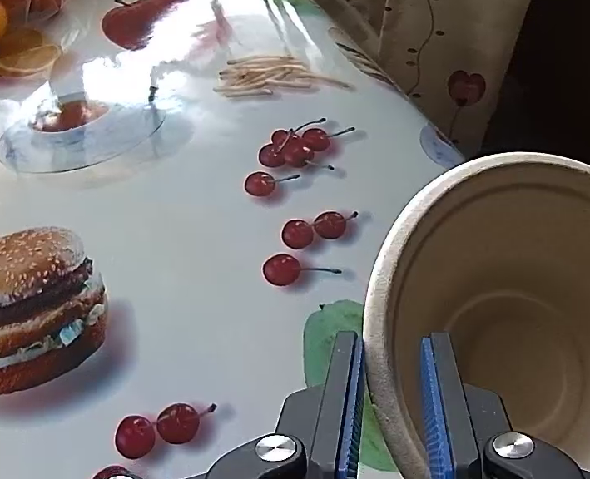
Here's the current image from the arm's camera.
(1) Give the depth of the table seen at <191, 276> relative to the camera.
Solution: About 25.9 centimetres.
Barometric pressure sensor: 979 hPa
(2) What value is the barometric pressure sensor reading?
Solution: The barometric pressure sensor reads 979 hPa.
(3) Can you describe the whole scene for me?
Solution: A two-fingered gripper with blue inner pads is at the rim of a beige bowl. The bowl is on a glossy, pale table covering printed with pictures of food, including cherries and a burger. Bright light reflects off the far part of the surface, and a patterned cloth hangs beyond the edge.
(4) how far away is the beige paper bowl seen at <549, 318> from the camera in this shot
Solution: About 17.6 centimetres.
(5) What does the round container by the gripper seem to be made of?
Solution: It seems to be made of paper or a similar moulded fibre.
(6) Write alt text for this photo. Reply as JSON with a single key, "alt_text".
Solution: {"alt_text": "A robot gripper at the rim of a beige bowl on a shiny table covering printed with cherries and a burger."}
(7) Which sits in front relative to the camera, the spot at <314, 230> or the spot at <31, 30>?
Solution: The spot at <314, 230>.
